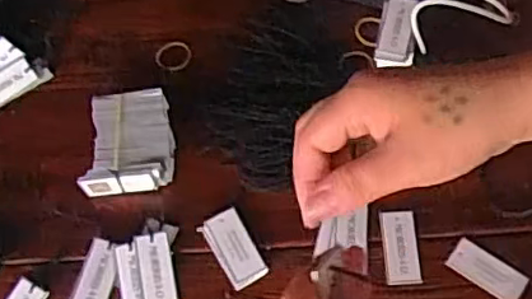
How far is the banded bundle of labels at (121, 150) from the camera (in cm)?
59.6
